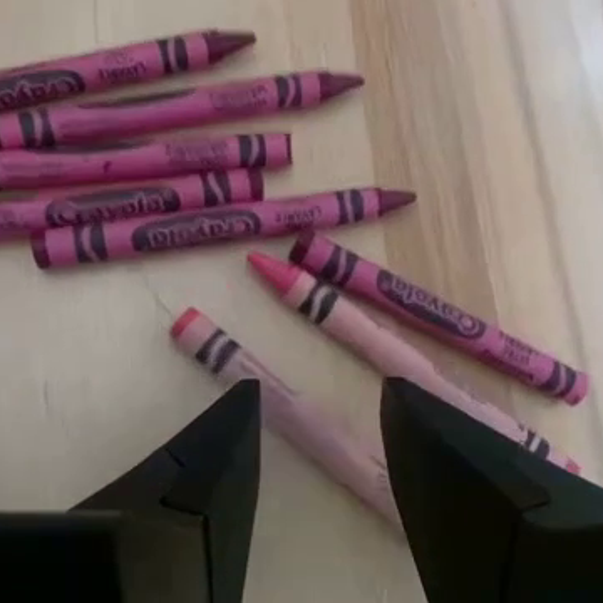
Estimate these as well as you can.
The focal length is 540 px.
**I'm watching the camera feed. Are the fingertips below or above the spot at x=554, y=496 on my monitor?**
The fingertips appear above the spot at x=554, y=496 in the picture.

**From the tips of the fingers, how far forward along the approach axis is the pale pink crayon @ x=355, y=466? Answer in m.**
For the fingertips to be even with the pale pink crayon @ x=355, y=466, the arm must advance 0.007 m.

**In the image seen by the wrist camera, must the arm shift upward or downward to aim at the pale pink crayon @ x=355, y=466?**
To aim directly at the pale pink crayon @ x=355, y=466, the end effector must shift, in its own camera frame, down.

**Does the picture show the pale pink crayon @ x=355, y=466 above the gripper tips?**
No.

